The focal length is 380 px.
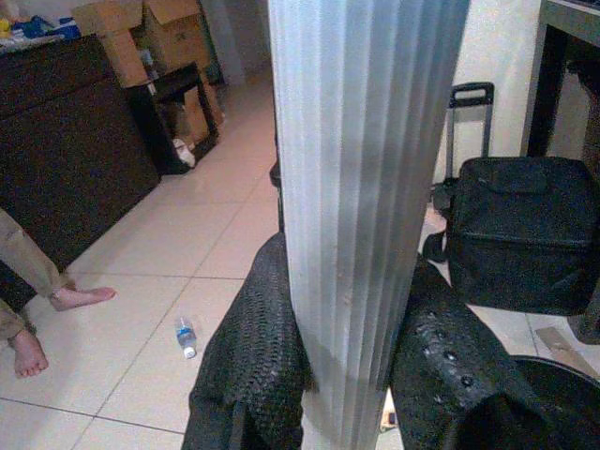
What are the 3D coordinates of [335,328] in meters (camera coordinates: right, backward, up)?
(0.006, -0.063, -0.018)

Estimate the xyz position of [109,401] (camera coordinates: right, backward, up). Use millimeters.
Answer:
(-510, -994, -474)

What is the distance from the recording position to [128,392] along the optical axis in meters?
1.006

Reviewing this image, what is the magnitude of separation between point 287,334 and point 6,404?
4.508 feet

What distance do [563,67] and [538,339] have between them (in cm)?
80.8

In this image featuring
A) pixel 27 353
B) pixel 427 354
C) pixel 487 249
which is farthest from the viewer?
pixel 27 353

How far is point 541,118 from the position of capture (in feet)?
3.918

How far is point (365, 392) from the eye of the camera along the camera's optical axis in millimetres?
75

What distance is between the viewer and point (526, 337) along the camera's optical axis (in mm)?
925

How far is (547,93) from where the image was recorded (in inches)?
45.26

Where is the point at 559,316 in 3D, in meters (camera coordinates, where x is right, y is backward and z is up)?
(0.652, -0.950, -0.238)

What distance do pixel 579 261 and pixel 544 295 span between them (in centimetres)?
12.5

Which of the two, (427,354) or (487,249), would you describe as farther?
(487,249)

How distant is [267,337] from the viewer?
2.48 inches

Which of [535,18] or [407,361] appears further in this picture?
[535,18]

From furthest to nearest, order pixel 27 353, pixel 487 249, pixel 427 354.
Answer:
pixel 27 353 > pixel 487 249 > pixel 427 354

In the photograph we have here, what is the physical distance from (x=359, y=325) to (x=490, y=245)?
0.956 m

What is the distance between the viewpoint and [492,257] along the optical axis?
92.3 cm

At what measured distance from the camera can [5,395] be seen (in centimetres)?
107.8

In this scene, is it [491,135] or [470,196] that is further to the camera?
[491,135]

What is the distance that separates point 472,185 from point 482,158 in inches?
5.99

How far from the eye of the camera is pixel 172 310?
1.236m

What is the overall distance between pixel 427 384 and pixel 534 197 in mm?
1101
